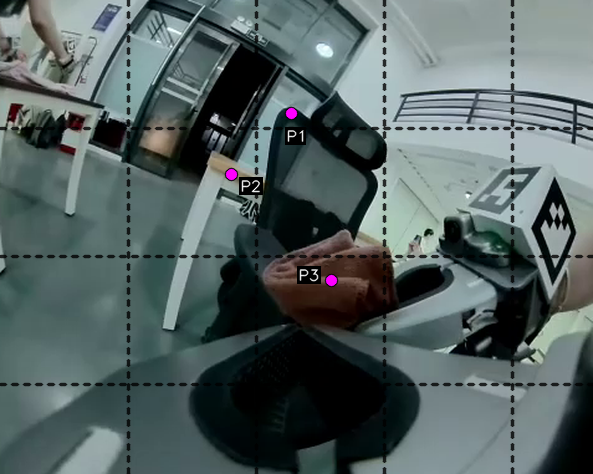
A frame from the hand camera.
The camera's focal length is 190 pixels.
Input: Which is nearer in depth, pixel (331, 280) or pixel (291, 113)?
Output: Pixel (331, 280).
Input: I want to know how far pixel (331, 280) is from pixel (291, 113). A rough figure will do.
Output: Just about 54 cm.
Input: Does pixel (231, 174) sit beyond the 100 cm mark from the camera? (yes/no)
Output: No
